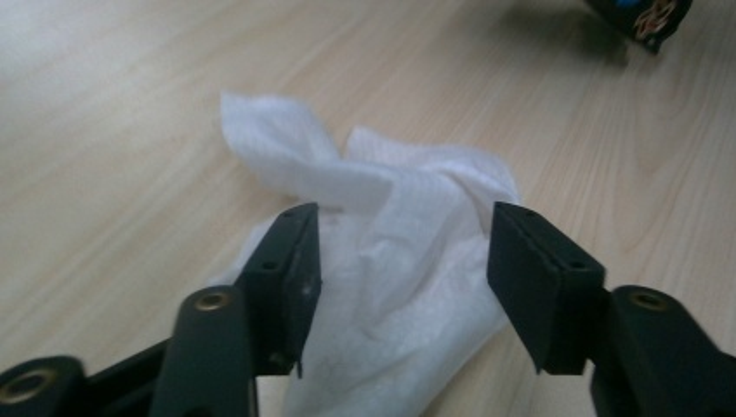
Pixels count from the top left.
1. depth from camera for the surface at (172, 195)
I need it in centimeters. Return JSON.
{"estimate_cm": 13.9}
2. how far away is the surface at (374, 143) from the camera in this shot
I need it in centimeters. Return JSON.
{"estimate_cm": 15.7}
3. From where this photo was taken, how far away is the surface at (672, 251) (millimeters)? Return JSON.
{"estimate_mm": 138}
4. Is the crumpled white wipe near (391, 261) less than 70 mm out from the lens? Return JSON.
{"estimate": false}
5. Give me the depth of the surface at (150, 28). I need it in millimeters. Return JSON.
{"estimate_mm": 190}
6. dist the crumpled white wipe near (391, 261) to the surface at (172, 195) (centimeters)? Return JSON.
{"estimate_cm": 9.2}
